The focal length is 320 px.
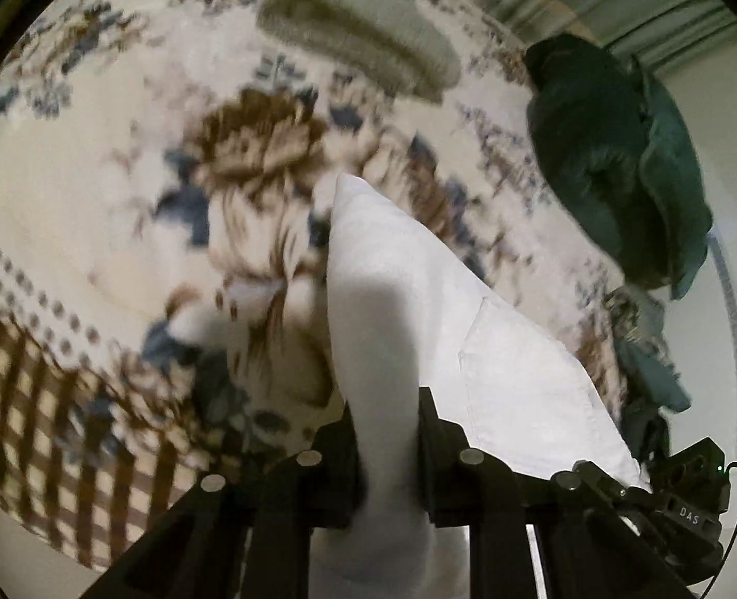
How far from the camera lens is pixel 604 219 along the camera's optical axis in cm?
51.3

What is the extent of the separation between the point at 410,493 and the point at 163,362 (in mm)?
185

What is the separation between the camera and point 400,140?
0.36m

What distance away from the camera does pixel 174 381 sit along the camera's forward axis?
183mm

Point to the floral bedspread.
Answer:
[100,220]

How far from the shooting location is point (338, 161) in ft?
1.00

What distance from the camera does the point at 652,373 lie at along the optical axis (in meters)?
0.44

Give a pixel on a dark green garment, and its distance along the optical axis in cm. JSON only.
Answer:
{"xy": [618, 184], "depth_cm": 42.4}

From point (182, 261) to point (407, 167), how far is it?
0.27 m

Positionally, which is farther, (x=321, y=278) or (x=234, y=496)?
(x=321, y=278)

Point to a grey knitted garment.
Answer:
(364, 39)

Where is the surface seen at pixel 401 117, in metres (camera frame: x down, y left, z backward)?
(-0.246, -0.041, -0.378)

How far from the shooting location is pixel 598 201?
1.589 ft

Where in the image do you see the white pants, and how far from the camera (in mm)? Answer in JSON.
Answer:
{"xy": [436, 334], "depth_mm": 206}

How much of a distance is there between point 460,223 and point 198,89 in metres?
0.34

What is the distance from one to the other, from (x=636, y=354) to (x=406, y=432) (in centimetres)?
65.0

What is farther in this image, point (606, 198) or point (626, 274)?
point (626, 274)

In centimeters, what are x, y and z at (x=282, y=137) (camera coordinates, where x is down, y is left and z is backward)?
(-16.3, 8.8, -28.1)

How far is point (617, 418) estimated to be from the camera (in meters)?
0.45

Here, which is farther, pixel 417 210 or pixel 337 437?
pixel 417 210

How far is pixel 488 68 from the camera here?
594 millimetres
